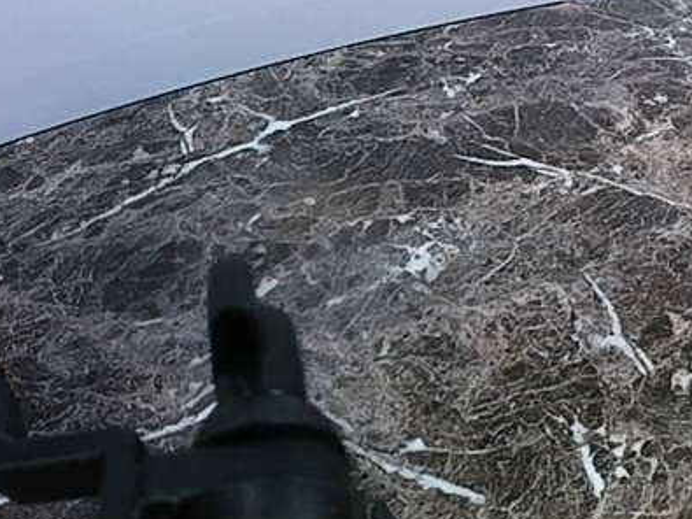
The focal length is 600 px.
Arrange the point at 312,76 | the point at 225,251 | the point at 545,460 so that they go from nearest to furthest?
1. the point at 545,460
2. the point at 225,251
3. the point at 312,76

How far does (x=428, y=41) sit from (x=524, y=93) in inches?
4.25

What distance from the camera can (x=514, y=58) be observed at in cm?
47.6

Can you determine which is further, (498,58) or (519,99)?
(498,58)

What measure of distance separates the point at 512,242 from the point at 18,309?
0.993 feet

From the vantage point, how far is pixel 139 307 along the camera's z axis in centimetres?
33.0

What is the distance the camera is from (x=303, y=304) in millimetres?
327

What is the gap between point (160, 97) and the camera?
470mm

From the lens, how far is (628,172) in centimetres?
37.9

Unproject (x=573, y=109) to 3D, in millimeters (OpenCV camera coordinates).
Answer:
(175, -109, 425)

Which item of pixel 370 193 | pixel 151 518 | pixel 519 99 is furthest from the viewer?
pixel 519 99

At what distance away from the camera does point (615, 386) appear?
0.280m

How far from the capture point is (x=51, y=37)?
42.9 centimetres

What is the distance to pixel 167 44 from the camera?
473 millimetres

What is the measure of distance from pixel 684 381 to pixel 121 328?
30.6 centimetres

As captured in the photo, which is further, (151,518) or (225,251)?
(225,251)

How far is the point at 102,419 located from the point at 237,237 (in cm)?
13.8

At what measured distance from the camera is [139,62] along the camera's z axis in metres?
0.475

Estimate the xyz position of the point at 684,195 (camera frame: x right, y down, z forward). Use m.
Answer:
(0.229, -0.038, 0.361)

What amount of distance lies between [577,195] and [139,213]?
0.286 m

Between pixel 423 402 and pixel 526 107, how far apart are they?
0.252m

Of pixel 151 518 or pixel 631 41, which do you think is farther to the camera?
pixel 631 41

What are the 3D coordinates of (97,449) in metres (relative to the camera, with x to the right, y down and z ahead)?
(-0.040, 0.032, 0.089)
